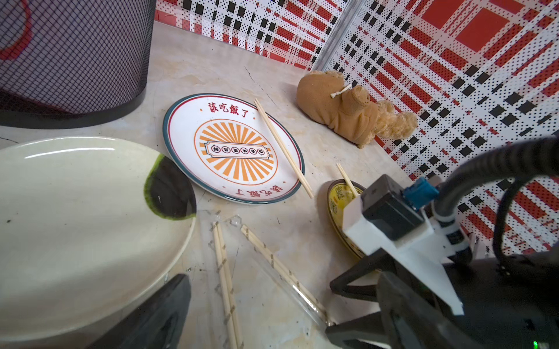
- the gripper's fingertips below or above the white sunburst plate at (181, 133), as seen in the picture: below
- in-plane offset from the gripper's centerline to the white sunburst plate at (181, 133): 13 centimeters left, 2 centimeters up
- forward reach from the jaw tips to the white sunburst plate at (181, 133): 18 centimeters
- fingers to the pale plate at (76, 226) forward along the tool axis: 6 centimeters
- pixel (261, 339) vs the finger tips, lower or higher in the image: lower
